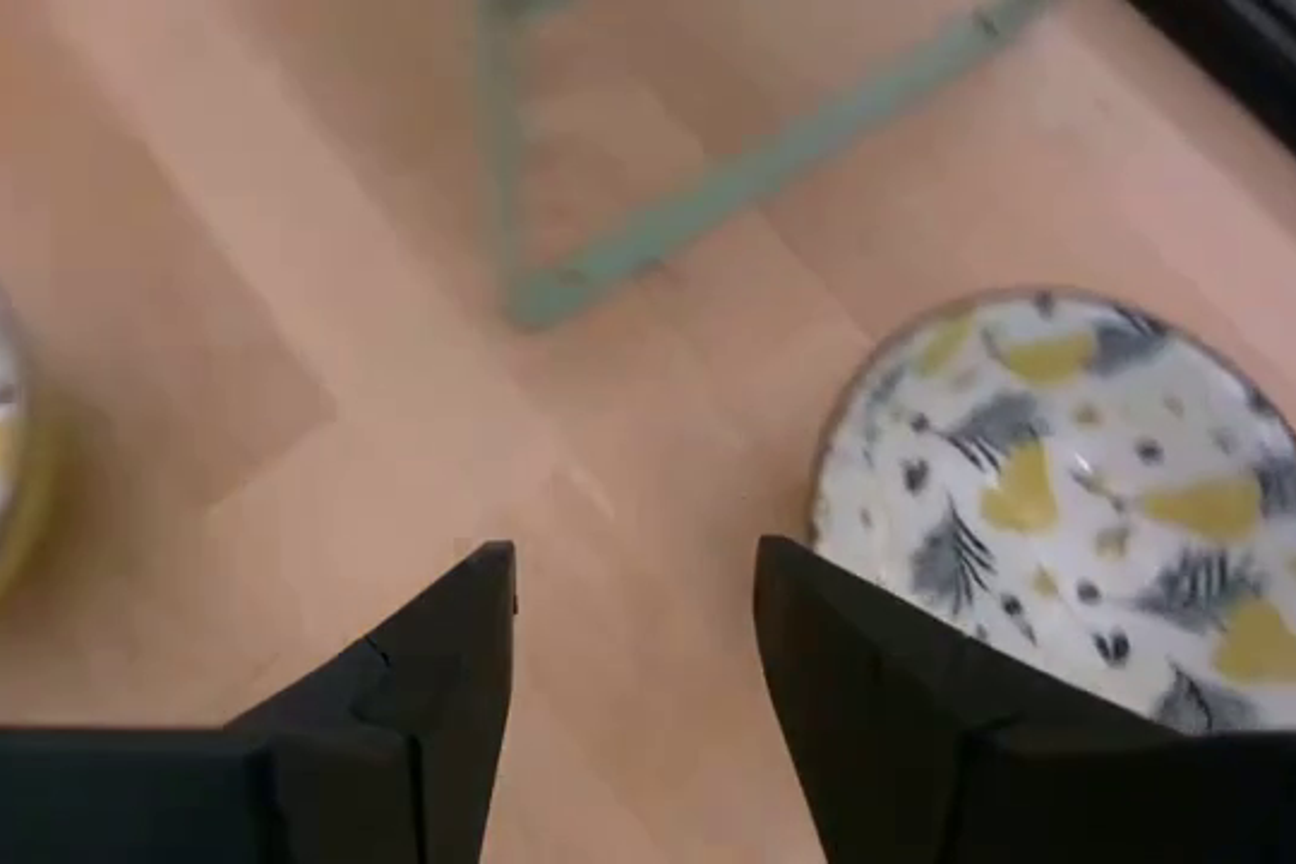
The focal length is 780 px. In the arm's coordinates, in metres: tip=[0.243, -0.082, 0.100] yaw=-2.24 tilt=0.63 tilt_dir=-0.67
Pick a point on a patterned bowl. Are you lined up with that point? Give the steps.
Patterned bowl: pixel (1069, 478)
Where the gripper would land if it went straight down: (591, 609)
Gap right in the picture ≈ 0.141 m
Gap up in the picture ≈ 0.038 m
Picture right, in the arm's axes = (cos(yaw), sin(yaw)) = (cos(-2.24), sin(-2.24)) = (-0.620, -0.784)
Picture up, in the arm's axes = (-sin(yaw), cos(yaw)) = (0.784, -0.620)
Move = gap right × picture right + gap up × picture up = 0.141 × (-0.620, -0.784) + 0.038 × (0.784, -0.620) = (-0.058, -0.134) m
Goal = tip + move = (0.243, -0.082) + (-0.058, -0.134) = (0.185, -0.216) m
Length of the move = √((-0.058)² + (-0.134)²) = 0.146 m
Lined up (within 0.02 m)? 0.146 ≥ 0.02, so no
